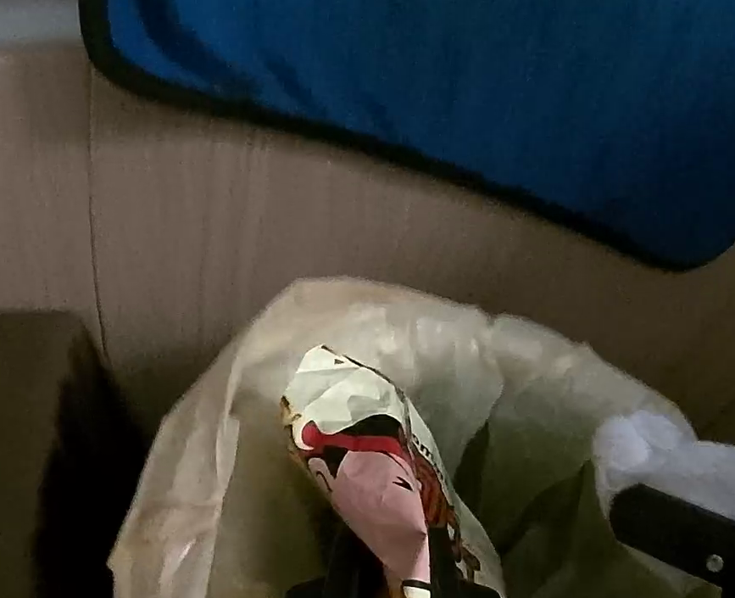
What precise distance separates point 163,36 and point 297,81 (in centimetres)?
4.9

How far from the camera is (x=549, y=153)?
21.1cm

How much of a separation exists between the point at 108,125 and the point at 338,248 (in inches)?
4.41

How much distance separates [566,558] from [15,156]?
28.5cm

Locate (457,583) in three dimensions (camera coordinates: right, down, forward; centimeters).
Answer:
(1.6, 5.1, 8.3)

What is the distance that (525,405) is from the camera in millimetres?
212

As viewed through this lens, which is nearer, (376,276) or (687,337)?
(376,276)

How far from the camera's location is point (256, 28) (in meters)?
0.153

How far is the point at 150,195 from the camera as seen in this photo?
19.1 centimetres

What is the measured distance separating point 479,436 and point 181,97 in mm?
181

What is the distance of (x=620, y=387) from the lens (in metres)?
0.208

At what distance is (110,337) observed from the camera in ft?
0.752

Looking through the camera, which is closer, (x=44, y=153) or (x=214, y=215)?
(x=44, y=153)

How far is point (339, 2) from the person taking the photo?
15.4 cm

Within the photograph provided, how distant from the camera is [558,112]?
19.7 cm

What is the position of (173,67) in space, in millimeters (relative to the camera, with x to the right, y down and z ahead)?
(-63, -79, 152)

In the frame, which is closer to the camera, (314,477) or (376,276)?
(314,477)

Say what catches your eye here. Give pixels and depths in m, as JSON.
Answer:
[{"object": "blue cloth", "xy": [473, 26], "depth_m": 0.167}, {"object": "crumpled noodle wrapper", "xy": [380, 476], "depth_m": 0.092}, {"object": "pale plastic bag", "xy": [185, 501], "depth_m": 0.099}, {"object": "white tissue wad", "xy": [685, 459], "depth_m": 0.124}]
